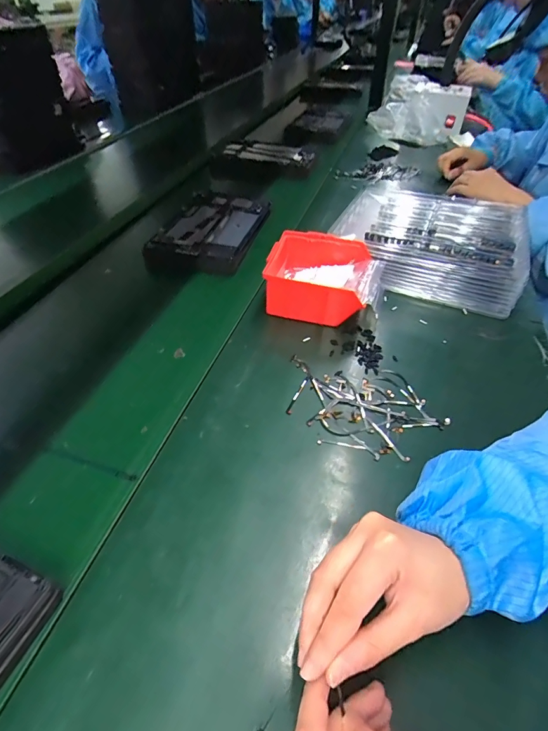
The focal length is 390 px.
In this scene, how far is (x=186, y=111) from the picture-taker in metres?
1.26

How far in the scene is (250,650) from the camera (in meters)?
0.27

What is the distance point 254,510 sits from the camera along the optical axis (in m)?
0.33

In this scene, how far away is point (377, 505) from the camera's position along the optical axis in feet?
1.11

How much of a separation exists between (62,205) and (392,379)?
0.99 m

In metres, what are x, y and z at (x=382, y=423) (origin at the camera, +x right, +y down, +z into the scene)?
(0.113, 0.061, 0.402)

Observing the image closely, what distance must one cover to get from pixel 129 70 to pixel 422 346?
1.26 metres

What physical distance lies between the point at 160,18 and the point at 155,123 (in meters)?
0.29

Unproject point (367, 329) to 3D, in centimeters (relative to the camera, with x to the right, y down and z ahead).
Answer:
(12.2, -4.7, 50.1)

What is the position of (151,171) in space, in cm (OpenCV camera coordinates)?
(-44.2, -70.4, 139.5)

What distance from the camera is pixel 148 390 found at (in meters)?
0.45

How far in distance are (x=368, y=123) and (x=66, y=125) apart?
73.9cm

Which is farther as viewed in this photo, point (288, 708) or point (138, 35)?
point (138, 35)

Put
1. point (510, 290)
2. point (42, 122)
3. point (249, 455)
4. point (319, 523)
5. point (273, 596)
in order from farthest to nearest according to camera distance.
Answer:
1. point (42, 122)
2. point (510, 290)
3. point (249, 455)
4. point (319, 523)
5. point (273, 596)

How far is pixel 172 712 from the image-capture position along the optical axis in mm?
243

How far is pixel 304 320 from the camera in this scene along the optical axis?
1.659 feet

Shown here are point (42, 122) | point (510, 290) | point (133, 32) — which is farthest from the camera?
point (133, 32)

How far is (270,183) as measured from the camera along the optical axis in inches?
34.53

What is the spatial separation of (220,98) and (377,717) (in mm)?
1713

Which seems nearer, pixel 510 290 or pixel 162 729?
pixel 162 729

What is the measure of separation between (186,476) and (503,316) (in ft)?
1.49

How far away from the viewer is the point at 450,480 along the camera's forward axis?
0.929ft

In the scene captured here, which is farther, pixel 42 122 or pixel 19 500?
pixel 42 122
